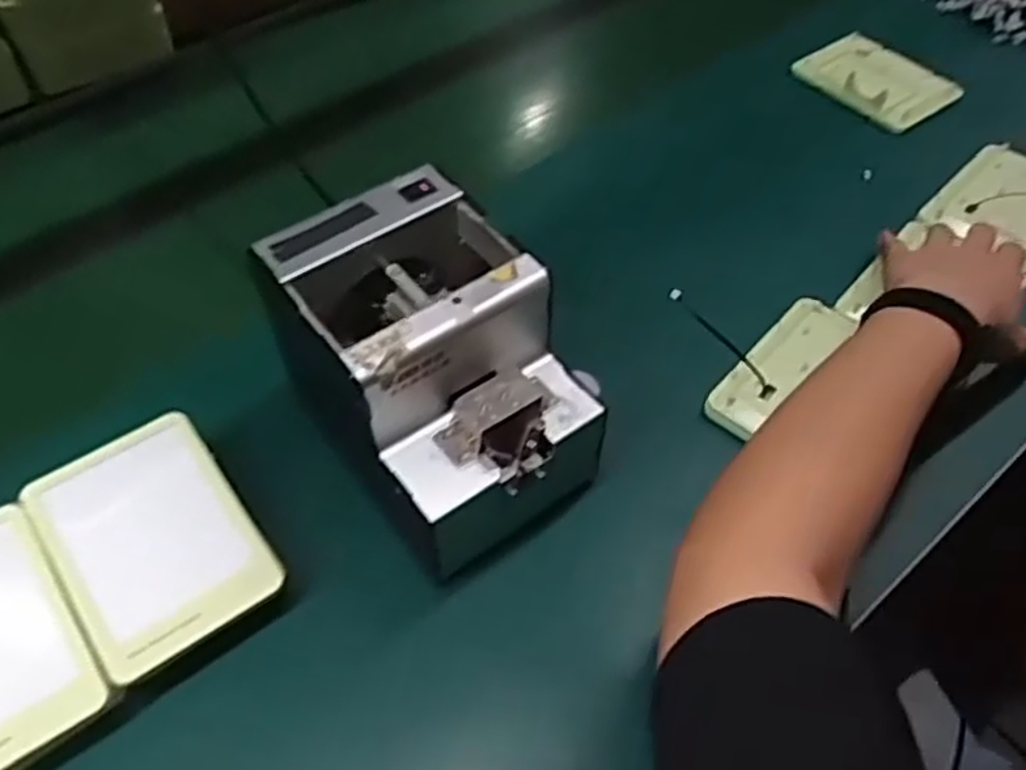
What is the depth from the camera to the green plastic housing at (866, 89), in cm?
81.5
